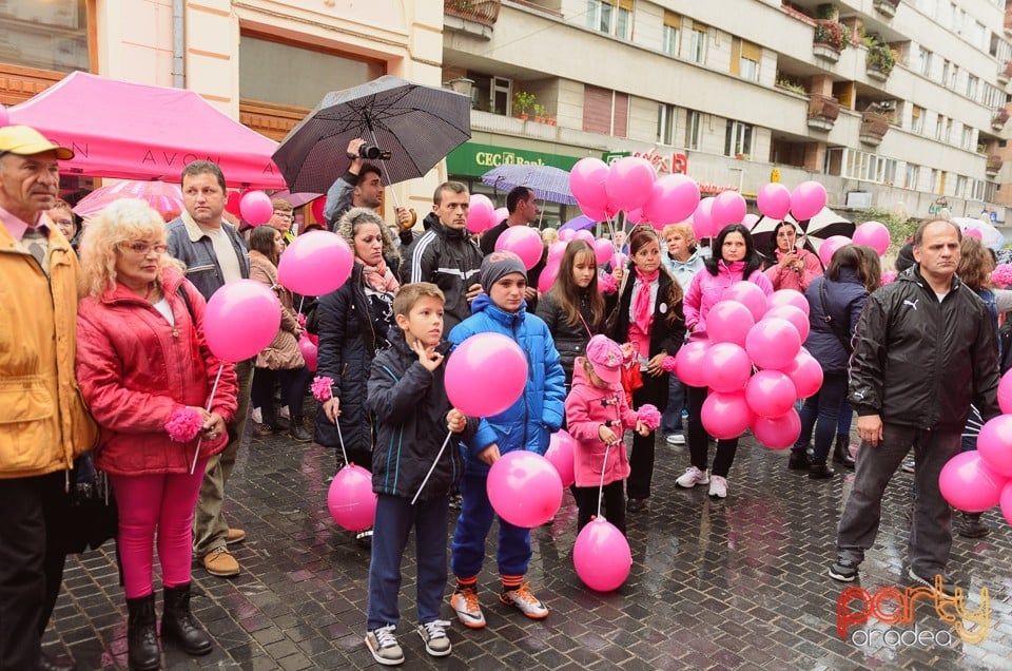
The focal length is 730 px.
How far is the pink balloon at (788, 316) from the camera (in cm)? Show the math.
Opposite edges: (768, 310), (807, 337)
True span ≈ 35.0 cm
Apparent span = sqrt((807 - 768)^2 + (337 - 310)^2) = 47 px
Depth = focal length * true span / apparent span = 730 * 35.0 / 47 = 543.6 cm
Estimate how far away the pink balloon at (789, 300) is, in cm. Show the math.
Opposite edges: (768, 297), (808, 304)
True span ≈ 33.0 cm
Apparent span = sqrt((808 - 768)^2 + (304 - 297)^2) = 41 px
Depth = focal length * true span / apparent span = 730 * 33.0 / 41 = 587.6 cm
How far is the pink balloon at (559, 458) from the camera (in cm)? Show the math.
Opposite edges: (563, 429), (563, 487)
True span ≈ 35.9 cm
Apparent span = 487 - 429 = 58 px
Depth = focal length * true span / apparent span = 730 * 35.9 / 58 = 451.8 cm
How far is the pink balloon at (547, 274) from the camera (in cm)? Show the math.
Opposite edges: (555, 259), (542, 293)
True span ≈ 31.7 cm
Apparent span = sqrt((555 - 542)^2 + (293 - 259)^2) = 36 px
Depth = focal length * true span / apparent span = 730 * 31.7 / 36 = 642.8 cm
